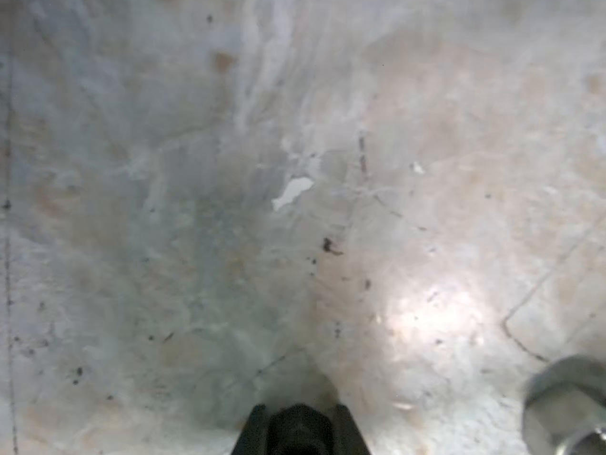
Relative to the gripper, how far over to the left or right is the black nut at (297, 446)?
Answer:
Right by 1 millimeter.
